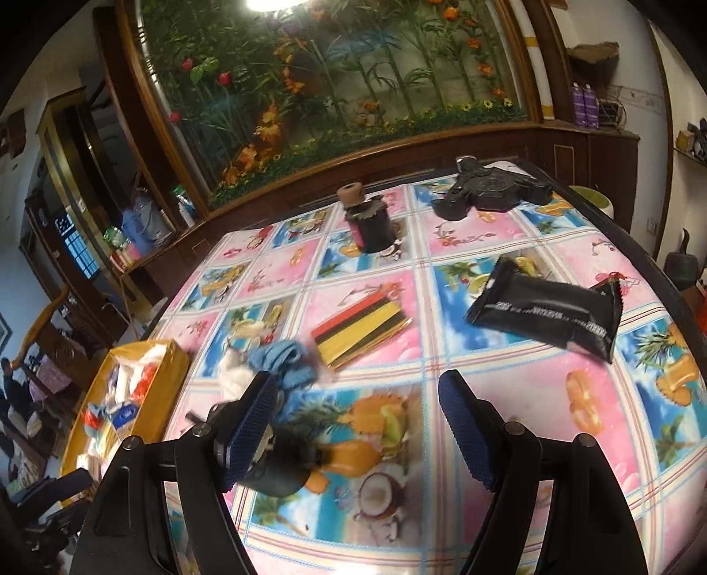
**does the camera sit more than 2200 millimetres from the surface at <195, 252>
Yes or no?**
no

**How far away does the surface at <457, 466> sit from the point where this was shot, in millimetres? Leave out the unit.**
141

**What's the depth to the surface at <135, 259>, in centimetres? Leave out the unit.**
140.4

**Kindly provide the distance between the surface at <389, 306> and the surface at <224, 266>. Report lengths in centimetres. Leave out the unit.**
42.4

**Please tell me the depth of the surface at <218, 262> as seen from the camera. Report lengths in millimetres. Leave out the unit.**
533

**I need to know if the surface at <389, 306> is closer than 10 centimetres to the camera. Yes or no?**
no

